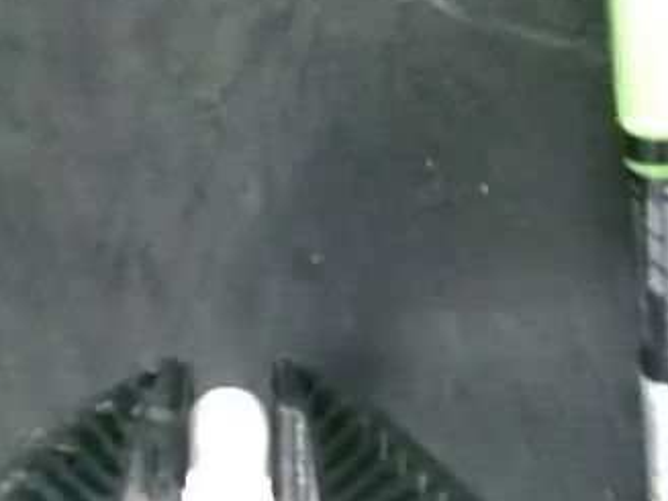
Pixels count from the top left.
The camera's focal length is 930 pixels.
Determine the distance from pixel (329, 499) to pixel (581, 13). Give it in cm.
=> ~6.6 cm
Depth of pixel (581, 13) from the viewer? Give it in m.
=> ~0.116 m
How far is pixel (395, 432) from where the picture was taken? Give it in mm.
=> ~114 mm
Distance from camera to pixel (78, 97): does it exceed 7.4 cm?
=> yes
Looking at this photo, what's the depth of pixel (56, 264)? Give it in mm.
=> ~135 mm
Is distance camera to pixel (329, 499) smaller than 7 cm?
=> no
